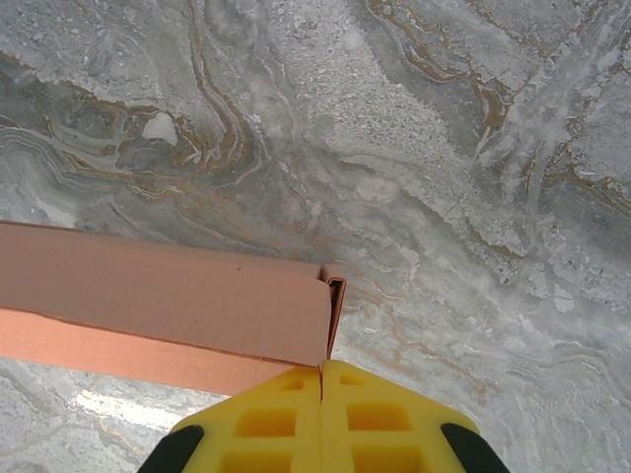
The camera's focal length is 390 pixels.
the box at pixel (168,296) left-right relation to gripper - Left.
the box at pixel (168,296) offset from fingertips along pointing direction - 0.7 in.
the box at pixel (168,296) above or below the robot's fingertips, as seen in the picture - Above.
